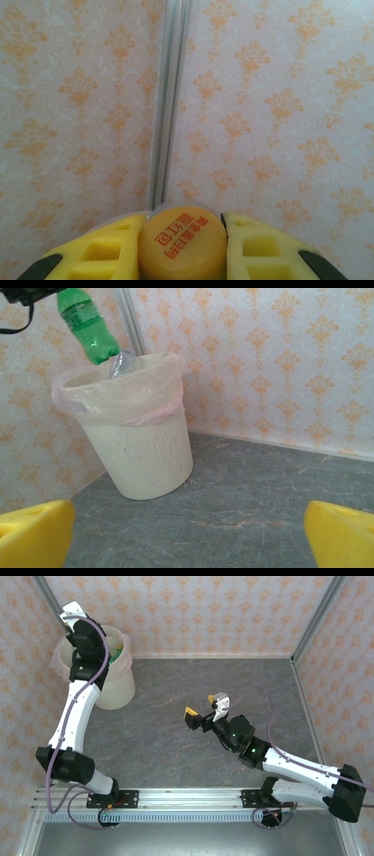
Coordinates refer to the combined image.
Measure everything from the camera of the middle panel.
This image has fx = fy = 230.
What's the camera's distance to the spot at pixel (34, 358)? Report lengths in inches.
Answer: That's 23.1 inches.
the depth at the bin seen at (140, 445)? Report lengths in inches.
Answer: The bin seen at (140, 445) sits about 18.7 inches away.
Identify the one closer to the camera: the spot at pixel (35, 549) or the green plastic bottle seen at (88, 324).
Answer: The spot at pixel (35, 549) is closest.
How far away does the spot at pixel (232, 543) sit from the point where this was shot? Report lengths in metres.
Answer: About 0.399 metres from the camera.
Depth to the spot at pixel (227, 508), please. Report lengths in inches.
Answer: Close to 18.6 inches.
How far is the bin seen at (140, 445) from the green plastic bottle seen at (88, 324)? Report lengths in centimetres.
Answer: About 24.1 centimetres apart.
